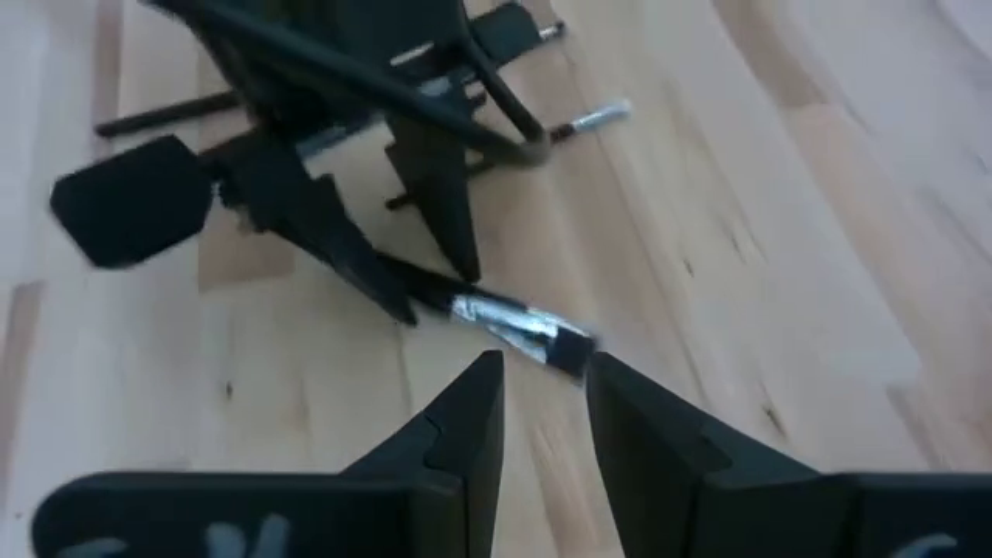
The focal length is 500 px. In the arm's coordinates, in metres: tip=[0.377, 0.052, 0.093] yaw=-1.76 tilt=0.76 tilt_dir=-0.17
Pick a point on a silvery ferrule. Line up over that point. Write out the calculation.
Silvery ferrule: pixel (520, 327)
Going straight down, the gripper lands at: (525, 427)
Gap right in the image: about -0.002 m
Gap up in the image: about 0.042 m
Image right, in the arm's axes = (cos(yaw), sin(yaw)) = (cos(-1.76), sin(-1.76)) = (-0.188, -0.982)
Image up, in the arm's axes = (-sin(yaw), cos(yaw)) = (0.982, -0.188)
Move = gap right * image right + gap up * image up = -0.002 * (-0.188, -0.982) + 0.042 * (0.982, -0.188) = (0.042, -0.006) m
Target = tip + move = (0.377, 0.052) + (0.042, -0.006) = (0.419, 0.046) m
Length of the move = sqrt(0.042^2 + (-0.006)^2) = 0.042 m
Lined up already (within 0.02 m)? 0.042 >= 0.02, so no
